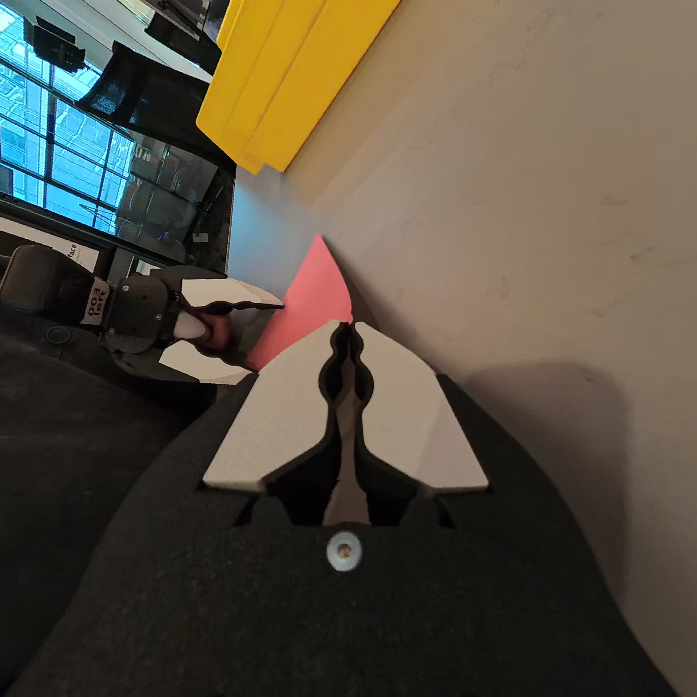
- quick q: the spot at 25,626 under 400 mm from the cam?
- yes
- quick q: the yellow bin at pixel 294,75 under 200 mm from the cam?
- no
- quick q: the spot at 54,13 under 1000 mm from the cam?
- no
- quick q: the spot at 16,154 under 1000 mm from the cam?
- no
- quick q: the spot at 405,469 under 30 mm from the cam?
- no
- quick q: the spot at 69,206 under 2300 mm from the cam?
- no
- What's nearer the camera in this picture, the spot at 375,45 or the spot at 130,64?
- the spot at 375,45
